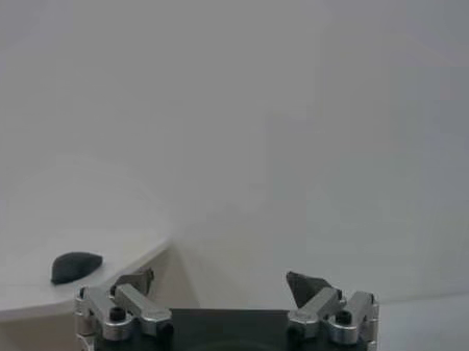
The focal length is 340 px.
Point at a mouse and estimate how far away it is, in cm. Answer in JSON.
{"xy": [75, 264], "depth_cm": 56.9}
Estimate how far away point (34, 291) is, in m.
0.547
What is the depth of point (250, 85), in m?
0.667
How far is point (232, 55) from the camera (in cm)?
66.4
